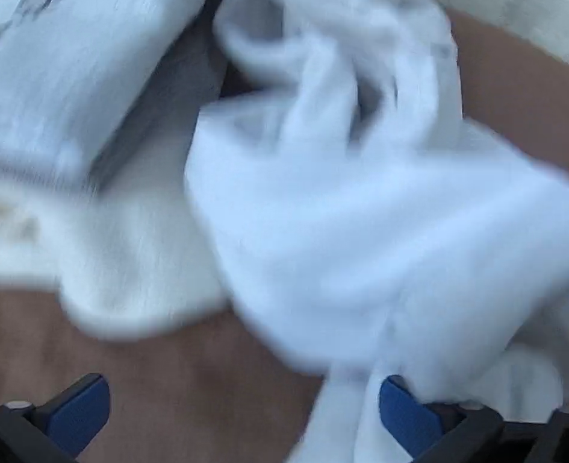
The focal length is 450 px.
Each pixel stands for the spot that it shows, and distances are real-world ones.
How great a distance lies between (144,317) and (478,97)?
12.95 inches

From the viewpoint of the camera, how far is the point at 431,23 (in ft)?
0.889

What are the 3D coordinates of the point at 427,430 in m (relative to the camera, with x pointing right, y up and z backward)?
(0.039, -0.050, -0.104)

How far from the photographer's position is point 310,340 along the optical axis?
175 millimetres

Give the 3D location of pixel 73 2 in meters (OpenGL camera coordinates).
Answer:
(-0.093, 0.111, -0.173)

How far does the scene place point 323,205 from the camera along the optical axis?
0.515 feet

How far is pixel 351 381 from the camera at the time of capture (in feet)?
0.607

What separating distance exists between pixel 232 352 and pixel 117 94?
0.125 meters

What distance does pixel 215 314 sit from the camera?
8.23 inches

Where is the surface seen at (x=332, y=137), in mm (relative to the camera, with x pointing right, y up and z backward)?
(19, 36, -169)

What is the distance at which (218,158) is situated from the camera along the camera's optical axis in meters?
0.165

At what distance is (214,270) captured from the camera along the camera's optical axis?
7.54 inches

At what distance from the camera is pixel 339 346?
171mm

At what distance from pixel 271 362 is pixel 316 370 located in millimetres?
22

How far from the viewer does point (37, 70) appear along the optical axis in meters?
0.154

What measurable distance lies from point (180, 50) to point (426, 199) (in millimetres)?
140

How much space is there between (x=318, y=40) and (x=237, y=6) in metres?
0.055

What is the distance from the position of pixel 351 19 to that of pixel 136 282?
0.476 ft
